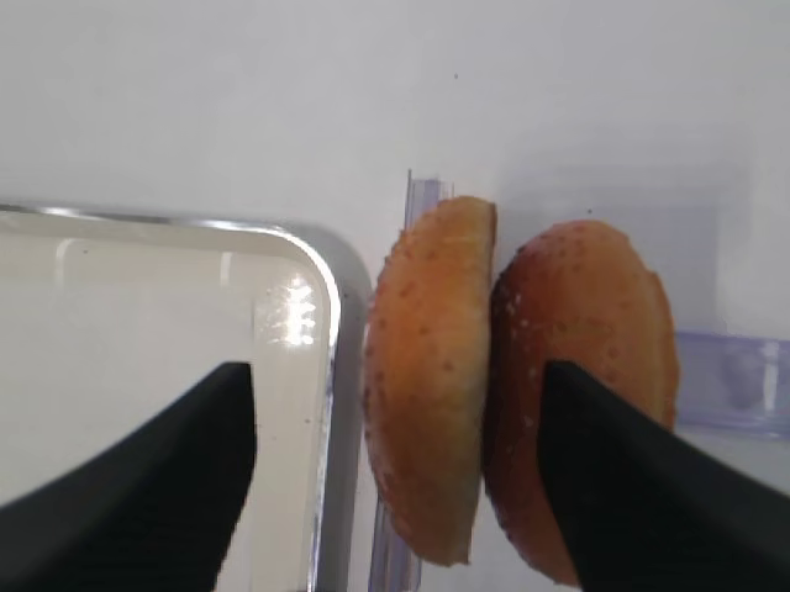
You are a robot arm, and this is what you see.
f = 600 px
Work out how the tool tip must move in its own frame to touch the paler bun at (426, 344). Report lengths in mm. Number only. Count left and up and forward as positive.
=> (-6, 12, 1)
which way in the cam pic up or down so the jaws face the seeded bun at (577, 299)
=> up
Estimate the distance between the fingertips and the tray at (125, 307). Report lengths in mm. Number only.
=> 154
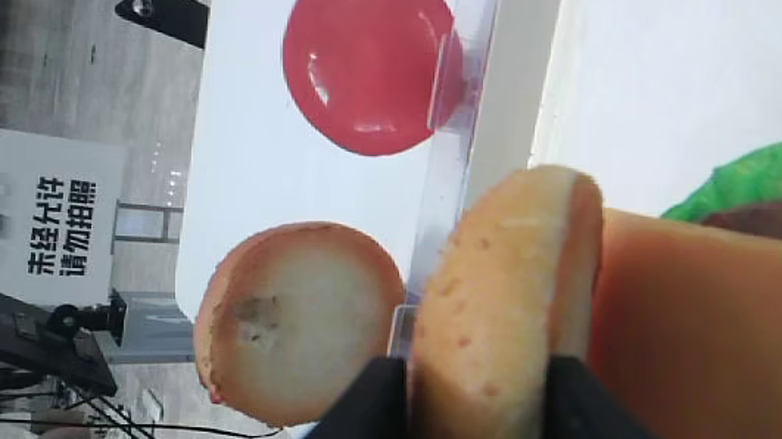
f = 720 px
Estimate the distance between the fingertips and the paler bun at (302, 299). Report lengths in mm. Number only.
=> 204
